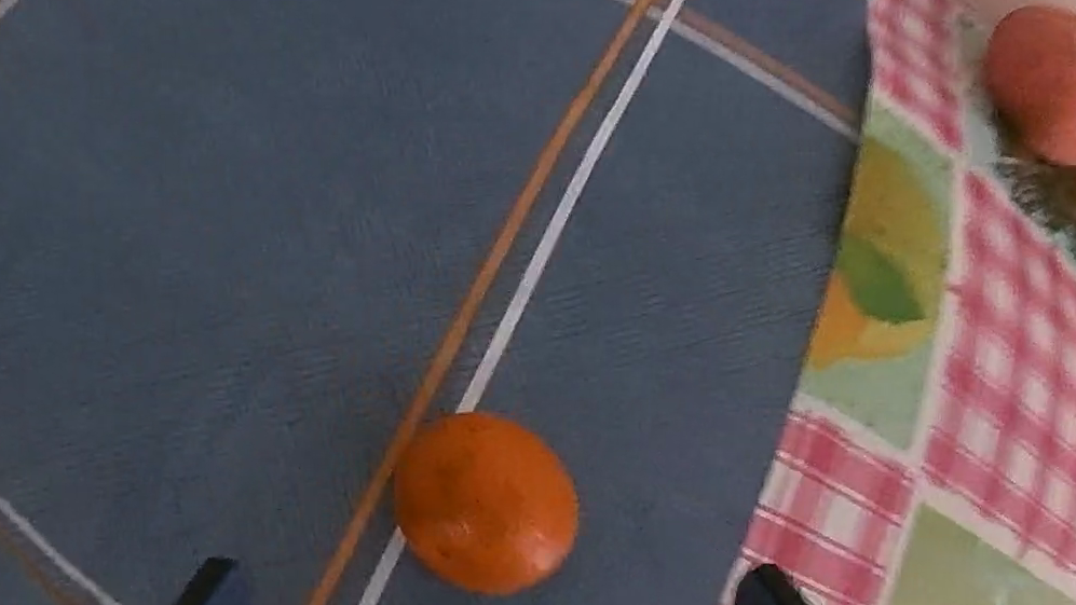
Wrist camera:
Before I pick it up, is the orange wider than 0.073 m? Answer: no
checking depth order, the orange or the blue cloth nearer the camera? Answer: orange
